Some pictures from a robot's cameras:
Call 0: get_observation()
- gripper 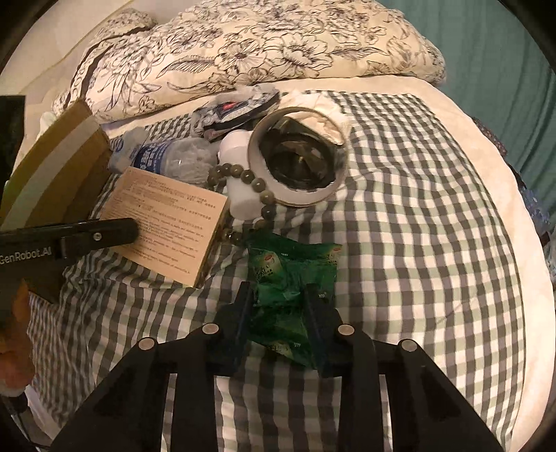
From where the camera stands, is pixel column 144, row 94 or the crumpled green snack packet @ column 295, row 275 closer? the crumpled green snack packet @ column 295, row 275
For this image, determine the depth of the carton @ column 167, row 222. ~146 mm
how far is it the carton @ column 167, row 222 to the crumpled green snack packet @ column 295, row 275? ~101 mm
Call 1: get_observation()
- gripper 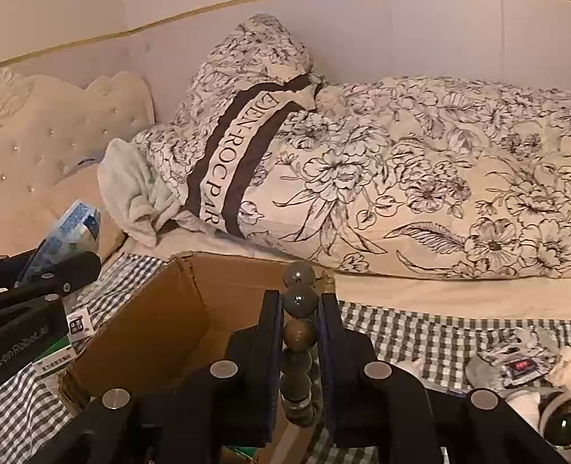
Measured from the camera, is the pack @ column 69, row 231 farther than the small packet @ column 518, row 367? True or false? false
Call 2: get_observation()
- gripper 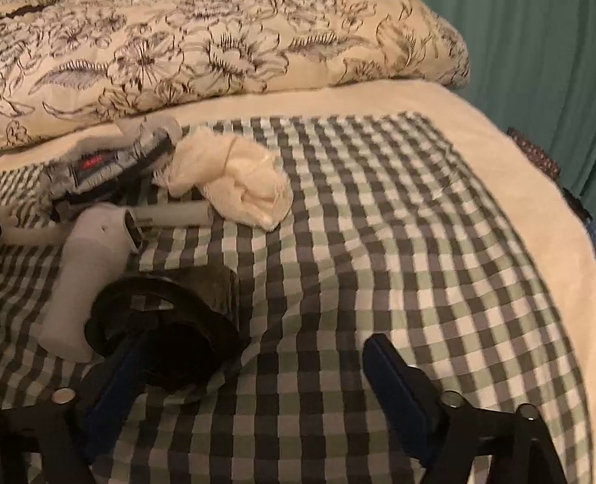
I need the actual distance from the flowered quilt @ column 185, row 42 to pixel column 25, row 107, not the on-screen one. ~256 mm
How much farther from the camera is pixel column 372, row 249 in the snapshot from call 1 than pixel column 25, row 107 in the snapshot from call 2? 293 mm
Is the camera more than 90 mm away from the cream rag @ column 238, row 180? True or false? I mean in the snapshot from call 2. true
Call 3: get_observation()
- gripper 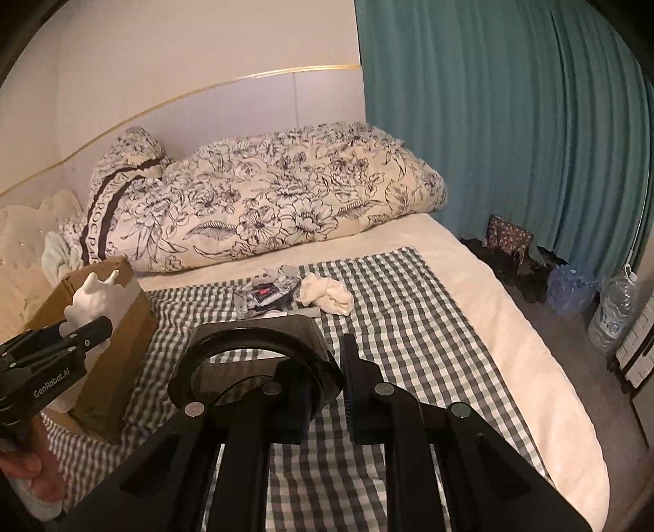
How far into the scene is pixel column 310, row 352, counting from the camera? ~94 mm
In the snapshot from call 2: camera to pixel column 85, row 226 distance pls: ~153 mm
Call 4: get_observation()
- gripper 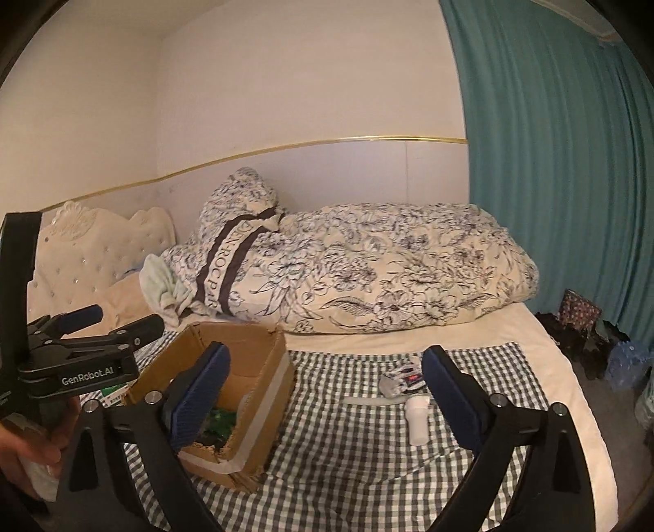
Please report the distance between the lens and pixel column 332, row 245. ~756 mm
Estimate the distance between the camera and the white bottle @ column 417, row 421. ~361 mm
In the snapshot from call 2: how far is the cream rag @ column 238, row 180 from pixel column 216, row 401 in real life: ~127 mm
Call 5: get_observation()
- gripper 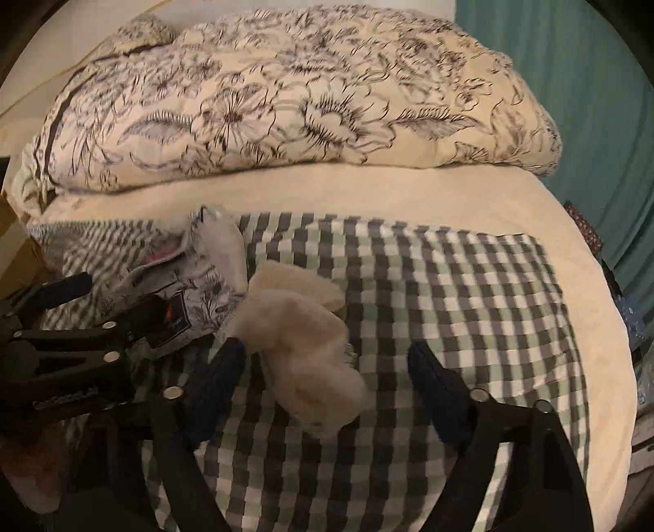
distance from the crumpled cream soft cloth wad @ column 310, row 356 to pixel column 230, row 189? ~233 mm
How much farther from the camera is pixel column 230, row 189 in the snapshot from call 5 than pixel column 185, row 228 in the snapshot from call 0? 117 mm
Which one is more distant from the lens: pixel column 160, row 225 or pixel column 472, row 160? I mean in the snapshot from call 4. pixel column 160, row 225
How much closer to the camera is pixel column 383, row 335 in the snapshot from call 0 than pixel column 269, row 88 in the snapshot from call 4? 1024 mm
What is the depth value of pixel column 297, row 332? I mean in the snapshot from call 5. ~103 mm
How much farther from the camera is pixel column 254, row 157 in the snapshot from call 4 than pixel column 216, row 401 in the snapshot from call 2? 1202 mm
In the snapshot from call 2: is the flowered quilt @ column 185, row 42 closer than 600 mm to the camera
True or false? true
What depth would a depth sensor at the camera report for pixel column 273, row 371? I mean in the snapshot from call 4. ~382 mm
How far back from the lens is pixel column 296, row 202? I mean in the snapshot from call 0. ~177 mm
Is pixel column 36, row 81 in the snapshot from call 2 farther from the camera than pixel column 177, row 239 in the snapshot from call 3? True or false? false
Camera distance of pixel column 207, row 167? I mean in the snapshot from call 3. ~635 mm
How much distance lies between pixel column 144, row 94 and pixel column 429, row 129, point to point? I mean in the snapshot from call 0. ~548 mm
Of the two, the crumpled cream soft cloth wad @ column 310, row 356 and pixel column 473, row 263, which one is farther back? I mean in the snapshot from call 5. pixel column 473, row 263
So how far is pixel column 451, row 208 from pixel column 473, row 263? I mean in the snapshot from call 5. ~81 mm
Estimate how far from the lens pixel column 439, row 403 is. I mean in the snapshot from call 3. ~244 mm
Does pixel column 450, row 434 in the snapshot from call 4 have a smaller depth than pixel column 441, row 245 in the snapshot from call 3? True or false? true
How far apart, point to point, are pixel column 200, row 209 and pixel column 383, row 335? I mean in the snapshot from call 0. ~157 mm
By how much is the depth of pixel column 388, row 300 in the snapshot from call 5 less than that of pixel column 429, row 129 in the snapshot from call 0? 53 mm
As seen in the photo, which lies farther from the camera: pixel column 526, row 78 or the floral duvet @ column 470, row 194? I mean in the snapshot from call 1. pixel column 526, row 78
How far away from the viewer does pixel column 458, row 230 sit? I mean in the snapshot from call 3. ~1556 mm
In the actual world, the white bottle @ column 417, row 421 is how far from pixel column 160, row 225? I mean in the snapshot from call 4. ~1878 mm
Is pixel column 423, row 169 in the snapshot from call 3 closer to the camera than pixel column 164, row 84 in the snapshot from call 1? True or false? true
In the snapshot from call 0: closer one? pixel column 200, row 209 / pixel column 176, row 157 pixel column 200, row 209
